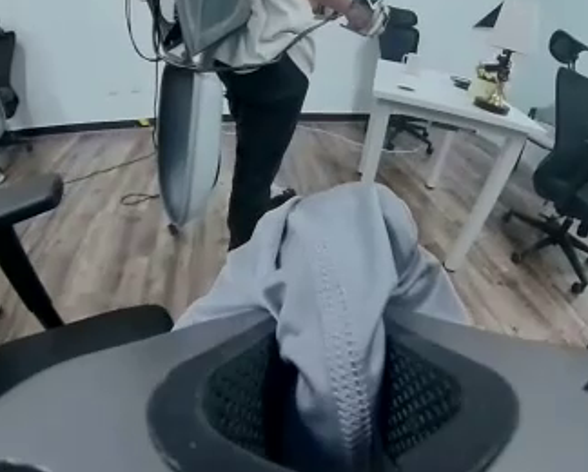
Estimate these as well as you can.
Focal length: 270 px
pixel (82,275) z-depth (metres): 1.11
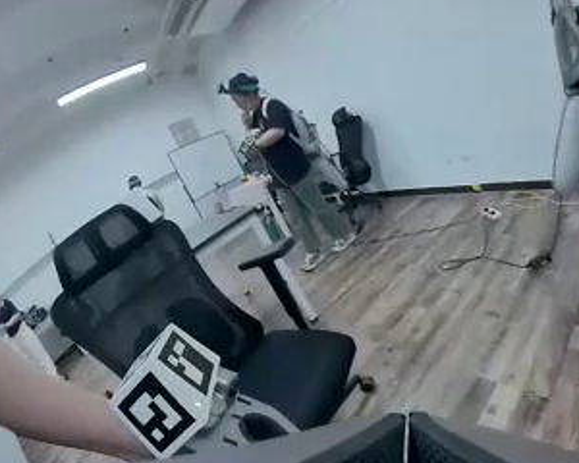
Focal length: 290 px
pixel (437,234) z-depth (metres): 1.97
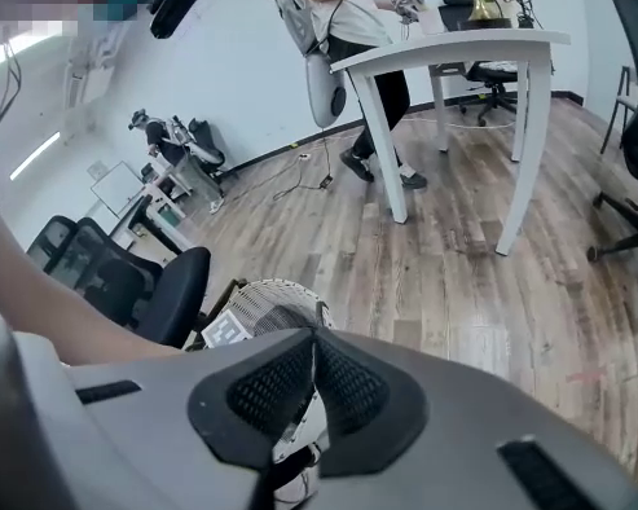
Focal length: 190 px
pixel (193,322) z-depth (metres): 0.62
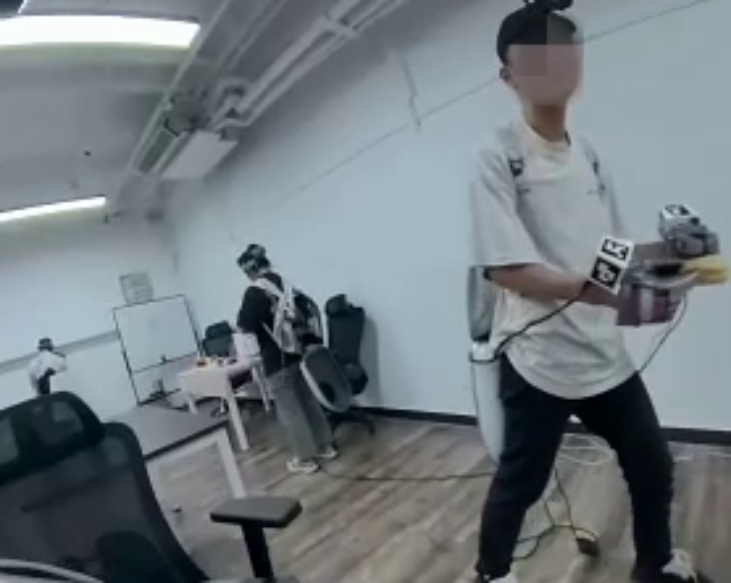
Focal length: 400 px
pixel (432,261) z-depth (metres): 2.88
